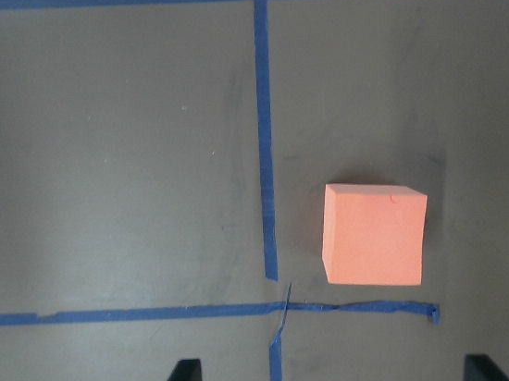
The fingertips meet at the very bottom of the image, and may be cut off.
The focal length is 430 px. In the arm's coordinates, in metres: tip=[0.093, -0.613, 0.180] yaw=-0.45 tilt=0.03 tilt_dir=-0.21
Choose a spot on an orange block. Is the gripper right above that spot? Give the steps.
Orange block: pixel (373, 228)
Where the gripper would land: (308, 263)
Offset right in the image ≈ 0.040 m
Offset up in the image ≈ 0.035 m
Image right, in the arm's axes = (cos(yaw), sin(yaw)) = (cos(-0.45), sin(-0.45)) = (0.900, -0.435)
Image up, in the arm's axes = (-sin(yaw), cos(yaw)) = (0.435, 0.900)
Move = offset right · image right + offset up · image up = 0.040 · (0.900, -0.435) + 0.035 · (0.435, 0.900) = (0.051, 0.014) m
Goal = tip + move = (0.093, -0.613) + (0.051, 0.014) = (0.144, -0.599) m
Distance to move = √(0.051² + 0.014²) = 0.053 m
Lined up (within 0.02 m)? 0.053 ≥ 0.02, so no
